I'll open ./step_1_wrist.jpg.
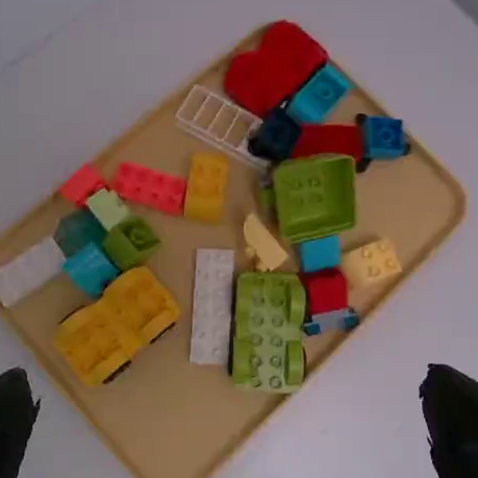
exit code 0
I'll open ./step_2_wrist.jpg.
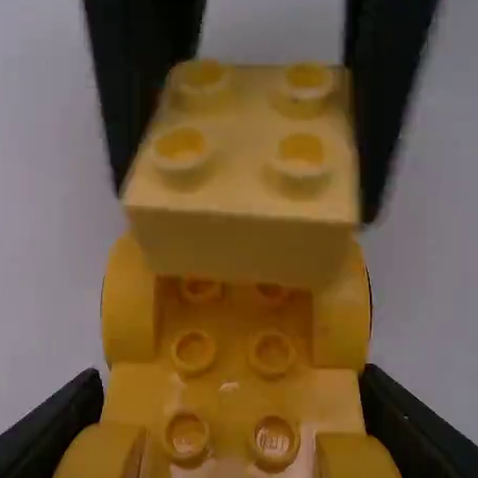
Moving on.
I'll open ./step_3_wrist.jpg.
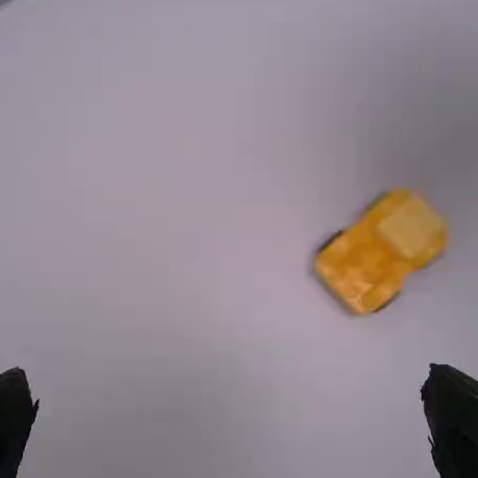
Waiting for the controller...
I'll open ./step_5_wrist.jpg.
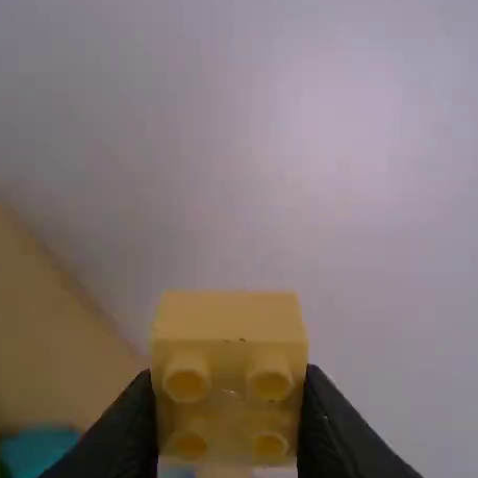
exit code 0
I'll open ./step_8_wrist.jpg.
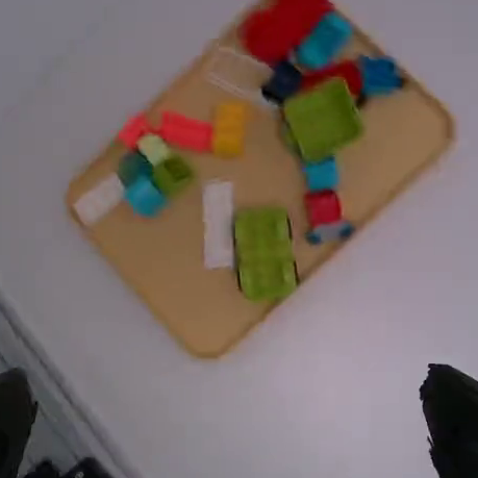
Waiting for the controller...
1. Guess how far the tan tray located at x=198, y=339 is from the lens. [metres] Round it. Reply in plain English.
The tan tray located at x=198, y=339 lies at roughly 0.45 metres from the camera.
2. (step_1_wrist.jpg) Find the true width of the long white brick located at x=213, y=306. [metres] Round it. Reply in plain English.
The true width of the long white brick located at x=213, y=306 is 0.03 metres.
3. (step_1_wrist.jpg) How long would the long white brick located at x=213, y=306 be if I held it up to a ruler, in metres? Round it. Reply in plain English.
Judging from the image, the long white brick located at x=213, y=306 is about 0.10 metres long.
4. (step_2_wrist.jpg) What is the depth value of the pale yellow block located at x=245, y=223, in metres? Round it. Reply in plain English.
The distance between the camera and the pale yellow block located at x=245, y=223 comes out to 0.06 metres.
